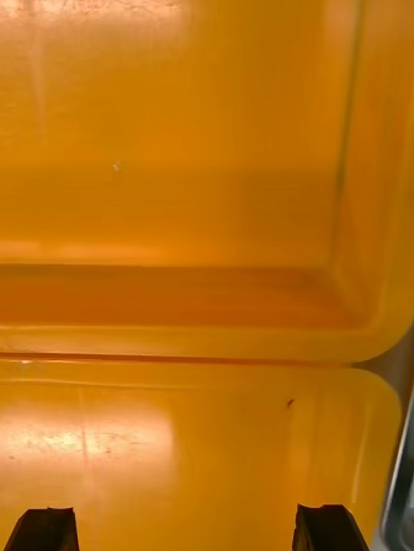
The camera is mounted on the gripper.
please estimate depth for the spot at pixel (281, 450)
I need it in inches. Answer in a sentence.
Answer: The spot at pixel (281, 450) sits 12.3 in from the camera.
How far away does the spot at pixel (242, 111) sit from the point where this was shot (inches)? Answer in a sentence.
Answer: The depth of the spot at pixel (242, 111) is 9.5 in.
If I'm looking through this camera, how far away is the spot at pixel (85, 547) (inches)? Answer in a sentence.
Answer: The camera sees the spot at pixel (85, 547) at a depth of 13.5 in.
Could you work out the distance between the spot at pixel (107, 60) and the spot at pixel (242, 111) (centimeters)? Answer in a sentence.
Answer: The straight-line distance between the spot at pixel (107, 60) and the spot at pixel (242, 111) is 6.9 cm.
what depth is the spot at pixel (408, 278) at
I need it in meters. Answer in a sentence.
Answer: The spot at pixel (408, 278) is at a depth of 0.200 m.
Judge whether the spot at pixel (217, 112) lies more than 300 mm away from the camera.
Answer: no
